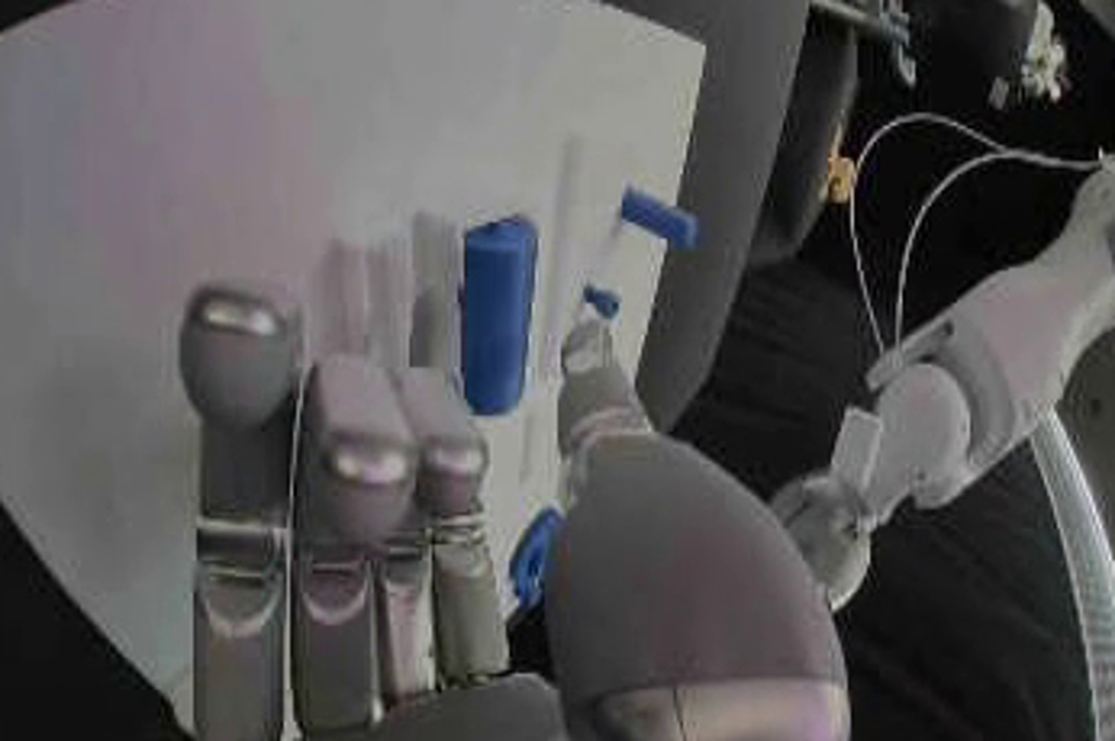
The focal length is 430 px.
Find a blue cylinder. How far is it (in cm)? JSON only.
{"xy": [501, 256], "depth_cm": 13.3}
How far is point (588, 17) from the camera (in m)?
0.151
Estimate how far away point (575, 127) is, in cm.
17.5
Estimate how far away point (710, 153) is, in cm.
32.0
